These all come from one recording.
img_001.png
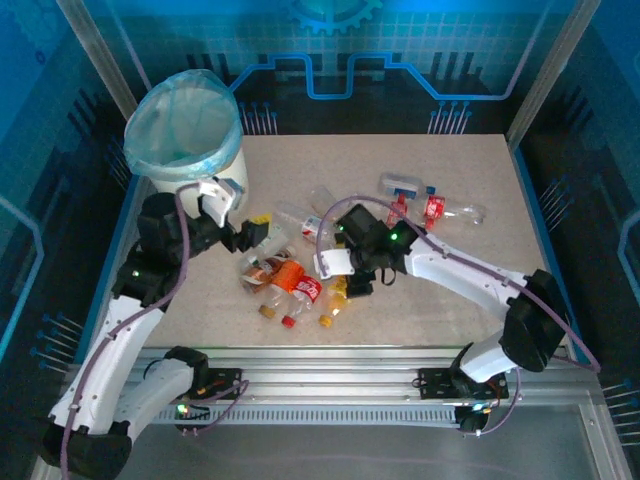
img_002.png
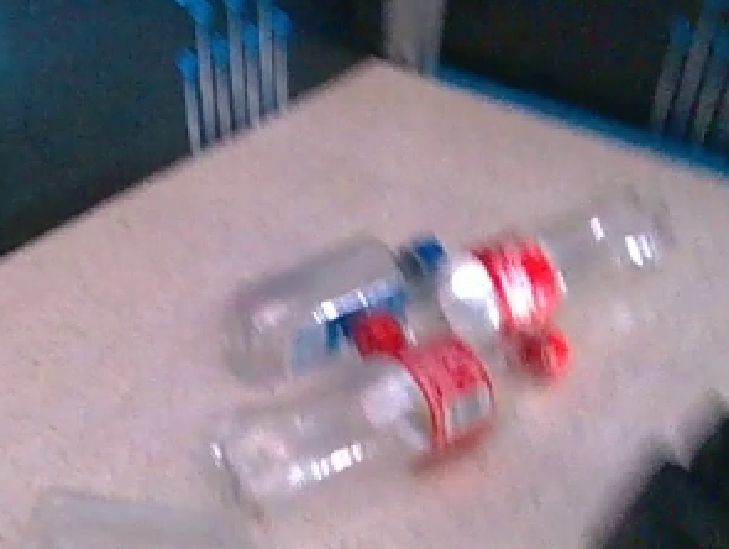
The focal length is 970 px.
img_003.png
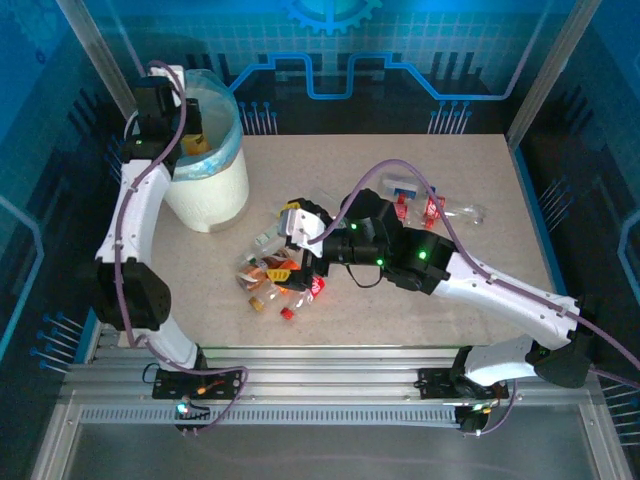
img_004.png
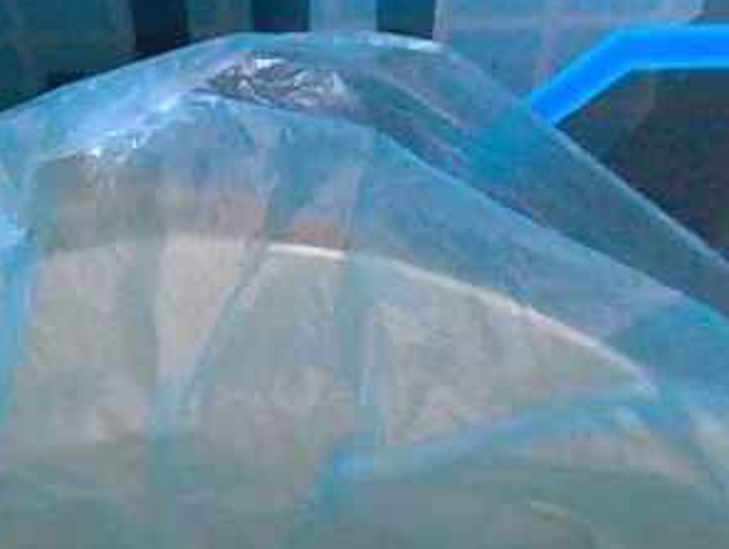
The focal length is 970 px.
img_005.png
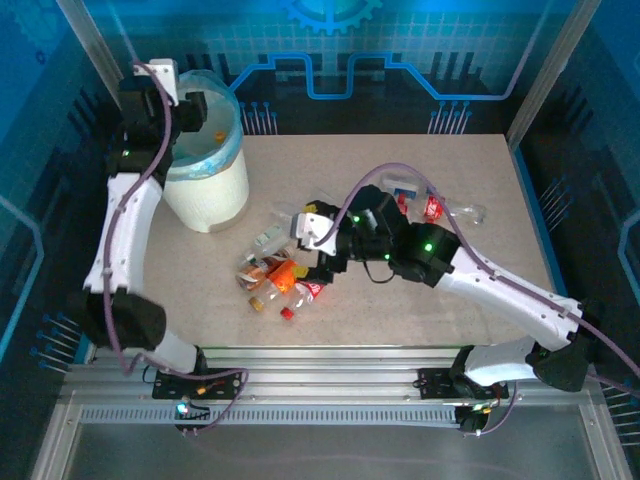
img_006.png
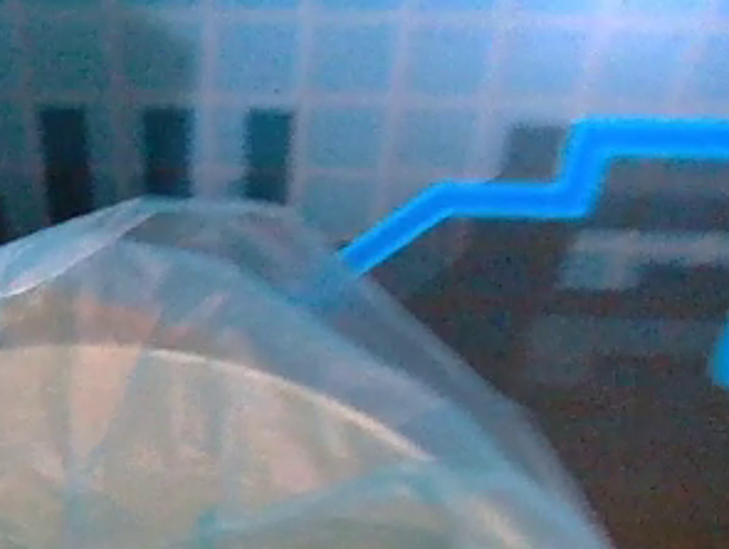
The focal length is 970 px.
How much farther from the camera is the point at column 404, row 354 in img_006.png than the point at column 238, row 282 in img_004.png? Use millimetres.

278 mm

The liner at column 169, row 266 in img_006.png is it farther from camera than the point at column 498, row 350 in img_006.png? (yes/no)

no

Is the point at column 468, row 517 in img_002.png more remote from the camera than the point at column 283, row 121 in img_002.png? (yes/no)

no

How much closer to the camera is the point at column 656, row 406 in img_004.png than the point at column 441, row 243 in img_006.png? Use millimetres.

258 mm

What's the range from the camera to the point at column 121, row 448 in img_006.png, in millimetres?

roughly 280 mm

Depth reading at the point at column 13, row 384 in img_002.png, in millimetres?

roughly 592 mm

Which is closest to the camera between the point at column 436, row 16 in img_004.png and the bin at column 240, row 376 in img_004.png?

the bin at column 240, row 376 in img_004.png

